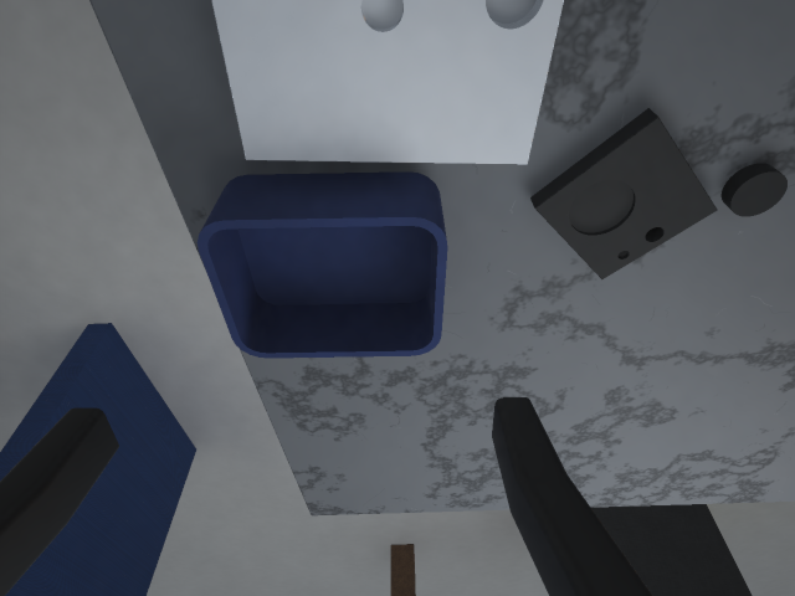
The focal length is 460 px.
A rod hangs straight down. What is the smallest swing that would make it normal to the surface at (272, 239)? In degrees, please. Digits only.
0
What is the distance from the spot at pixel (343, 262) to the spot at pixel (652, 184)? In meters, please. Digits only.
0.21
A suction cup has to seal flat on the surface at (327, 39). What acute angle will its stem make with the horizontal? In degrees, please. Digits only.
90
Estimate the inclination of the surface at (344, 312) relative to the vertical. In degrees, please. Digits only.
0
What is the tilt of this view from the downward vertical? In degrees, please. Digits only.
42
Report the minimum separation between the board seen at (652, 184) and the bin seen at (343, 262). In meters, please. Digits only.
0.06
